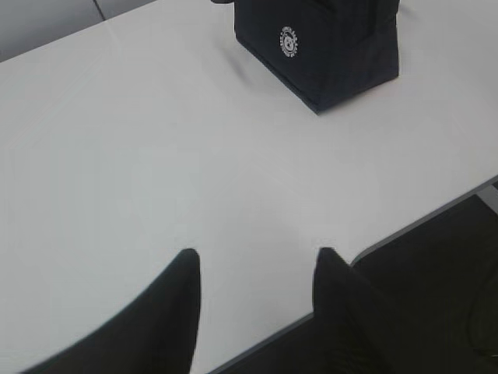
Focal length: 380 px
Along the direction of approach, how far does the lunch bag near x=327, y=47 lie ahead of the tips? Answer in millimetres. Answer: 324
In camera terms, does the TCP go up or down to point at the lunch bag near x=327, y=47? Answer: up
Give the lateral move that would center the gripper on the lunch bag near x=327, y=47. Answer in millimetres. Answer: right 77
